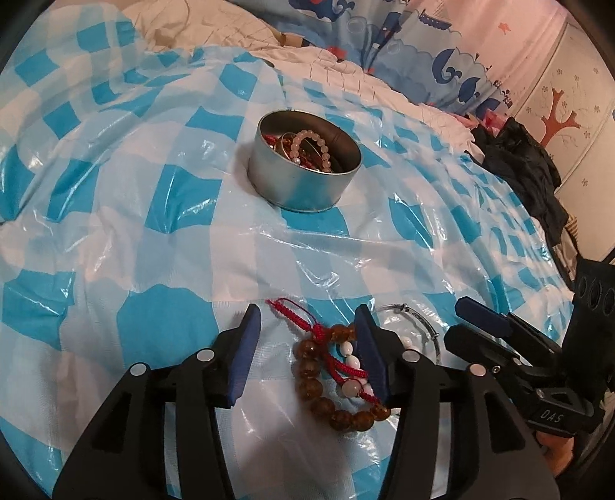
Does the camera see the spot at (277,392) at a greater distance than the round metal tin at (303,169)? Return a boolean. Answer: false
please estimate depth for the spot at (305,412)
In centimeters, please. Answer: around 9.4 centimeters
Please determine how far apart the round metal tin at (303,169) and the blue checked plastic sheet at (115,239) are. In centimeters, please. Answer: around 14.2 centimeters
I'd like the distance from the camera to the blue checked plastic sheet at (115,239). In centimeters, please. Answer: around 11.6 centimeters
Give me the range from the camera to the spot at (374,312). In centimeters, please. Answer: around 15.9 centimeters
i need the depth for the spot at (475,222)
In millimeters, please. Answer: around 304 millimeters
